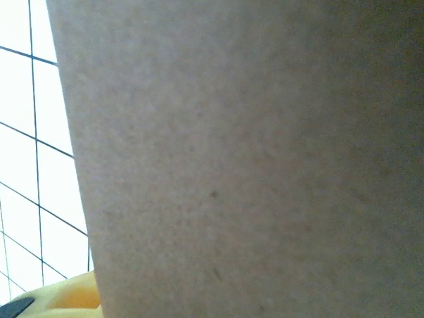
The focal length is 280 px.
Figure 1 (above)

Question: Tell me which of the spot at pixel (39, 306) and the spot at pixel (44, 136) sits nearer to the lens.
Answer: the spot at pixel (39, 306)

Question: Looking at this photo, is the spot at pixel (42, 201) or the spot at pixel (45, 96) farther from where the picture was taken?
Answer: the spot at pixel (42, 201)

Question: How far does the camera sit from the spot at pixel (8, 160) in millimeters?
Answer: 395 millimeters

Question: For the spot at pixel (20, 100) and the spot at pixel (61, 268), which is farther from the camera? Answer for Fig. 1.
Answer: the spot at pixel (61, 268)

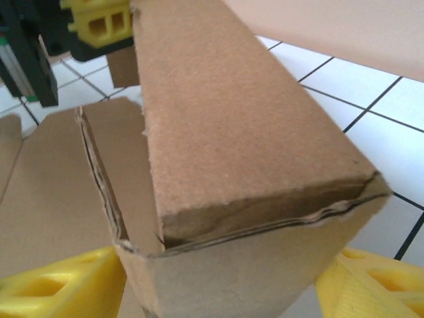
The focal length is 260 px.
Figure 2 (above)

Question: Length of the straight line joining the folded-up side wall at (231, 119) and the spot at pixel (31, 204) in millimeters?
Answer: 276 millimeters

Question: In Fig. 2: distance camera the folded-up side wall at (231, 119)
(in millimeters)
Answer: 64 millimeters

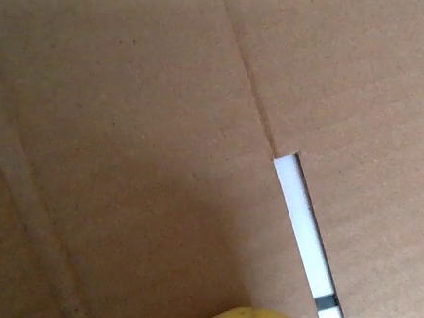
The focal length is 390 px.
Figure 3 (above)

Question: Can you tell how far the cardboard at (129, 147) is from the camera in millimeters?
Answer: 88 millimeters

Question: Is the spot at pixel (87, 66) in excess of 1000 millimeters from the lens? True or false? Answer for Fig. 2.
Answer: false

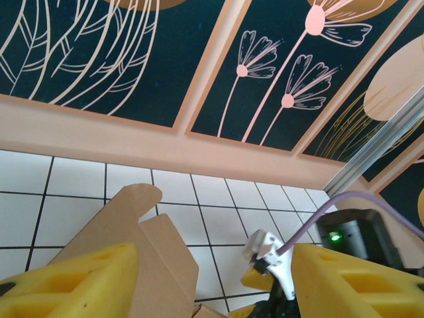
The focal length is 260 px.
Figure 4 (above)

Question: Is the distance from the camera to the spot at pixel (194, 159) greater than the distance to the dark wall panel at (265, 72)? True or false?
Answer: true

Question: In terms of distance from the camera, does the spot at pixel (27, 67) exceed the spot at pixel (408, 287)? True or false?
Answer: true

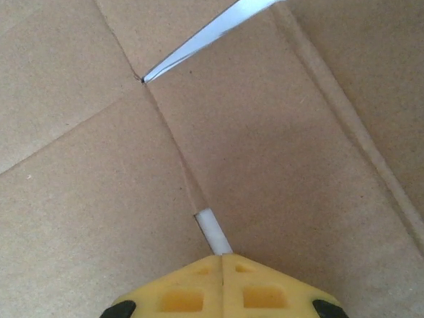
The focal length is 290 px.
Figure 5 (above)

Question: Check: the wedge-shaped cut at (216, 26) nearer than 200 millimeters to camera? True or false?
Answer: true

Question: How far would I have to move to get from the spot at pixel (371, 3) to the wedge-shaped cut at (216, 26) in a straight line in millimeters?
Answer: 52 millimeters

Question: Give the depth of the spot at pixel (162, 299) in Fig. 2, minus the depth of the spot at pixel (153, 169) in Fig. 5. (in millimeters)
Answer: -39 millimeters

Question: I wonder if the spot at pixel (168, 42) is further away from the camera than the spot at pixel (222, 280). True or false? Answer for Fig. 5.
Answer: true

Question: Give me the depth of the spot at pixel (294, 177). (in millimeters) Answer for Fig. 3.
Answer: 96 millimeters

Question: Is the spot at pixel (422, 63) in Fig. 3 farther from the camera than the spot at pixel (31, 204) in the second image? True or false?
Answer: false

